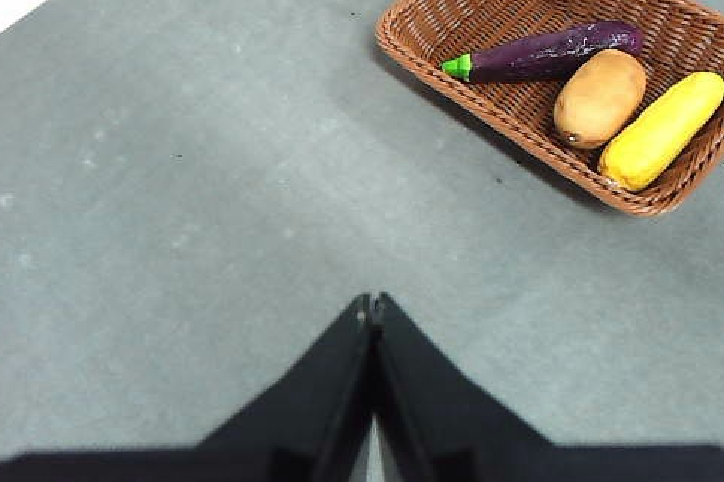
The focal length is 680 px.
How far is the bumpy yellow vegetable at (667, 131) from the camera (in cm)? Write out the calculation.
Actual size ≈ 4.0 cm
Opposite edges: (647, 109), (682, 148)
Size in pixels = √((682 - 647)² + (148 - 109)²) = 52 px
Distance = focal length · actual size / size in pixels = 680 · 4.0 / 52 = 52.3 cm
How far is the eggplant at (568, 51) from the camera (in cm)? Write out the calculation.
Actual size ≈ 16.3 cm
Opposite edges: (454, 76), (641, 36)
Size in pixels = √((641 - 454)² + (76 - 36)²) = 191 px
Distance = focal length · actual size / size in pixels = 680 · 16.3 / 191 = 58.0 cm
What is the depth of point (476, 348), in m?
0.51
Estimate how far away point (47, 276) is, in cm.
59.2
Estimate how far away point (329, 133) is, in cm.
62.8
